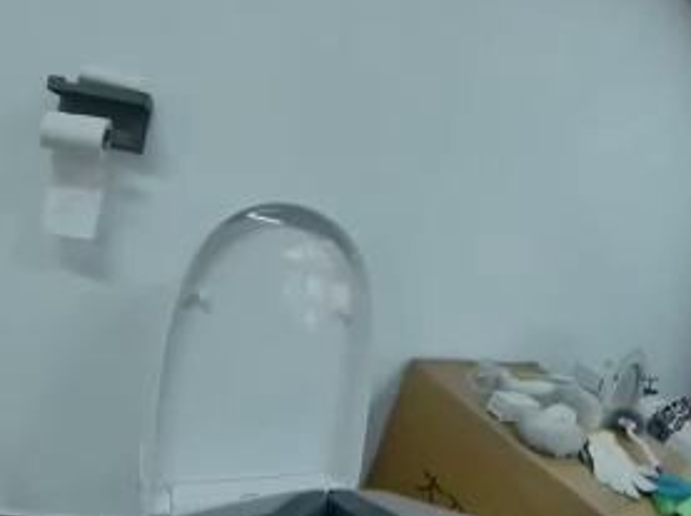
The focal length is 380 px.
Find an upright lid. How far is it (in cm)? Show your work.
Pixel: (263, 340)
Opposite edges: (165, 356), (365, 366)
Size in pixels = √((365 - 165)² + (366 - 356)²) = 200 px
True size ≈ 34.5 cm
Distance = focal length × true size / size in pixels = 380 × 34.5 / 200 = 65.5 cm
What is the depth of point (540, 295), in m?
1.09
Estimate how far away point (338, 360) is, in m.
0.67
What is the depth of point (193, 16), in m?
0.56
